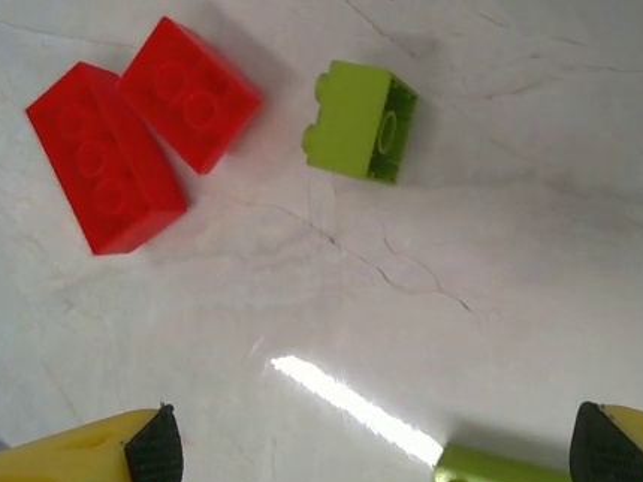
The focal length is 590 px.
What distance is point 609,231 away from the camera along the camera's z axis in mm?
169

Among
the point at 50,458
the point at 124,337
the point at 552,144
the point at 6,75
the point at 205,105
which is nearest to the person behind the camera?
the point at 50,458

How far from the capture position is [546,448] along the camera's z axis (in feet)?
0.58

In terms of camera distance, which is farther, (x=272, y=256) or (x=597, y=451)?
(x=272, y=256)

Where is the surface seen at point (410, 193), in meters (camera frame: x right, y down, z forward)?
(0.029, -0.016, 0.192)

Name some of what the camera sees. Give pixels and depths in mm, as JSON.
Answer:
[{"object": "small green brick", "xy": [362, 120], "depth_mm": 165}]

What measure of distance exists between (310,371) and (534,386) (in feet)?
0.25

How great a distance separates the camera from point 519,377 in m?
0.18

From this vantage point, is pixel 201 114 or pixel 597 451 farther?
pixel 201 114

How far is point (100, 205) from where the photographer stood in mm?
213

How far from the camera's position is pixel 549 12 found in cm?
17.3

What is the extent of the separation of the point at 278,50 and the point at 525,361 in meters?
0.14

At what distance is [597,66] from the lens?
0.551 feet

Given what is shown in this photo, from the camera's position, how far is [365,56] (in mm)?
196

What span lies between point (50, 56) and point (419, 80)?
159 mm

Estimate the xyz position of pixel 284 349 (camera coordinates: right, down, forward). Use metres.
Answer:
(-0.013, 0.038, 0.212)

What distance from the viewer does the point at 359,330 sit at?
0.658ft

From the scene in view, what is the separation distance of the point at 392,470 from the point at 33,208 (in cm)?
18.0
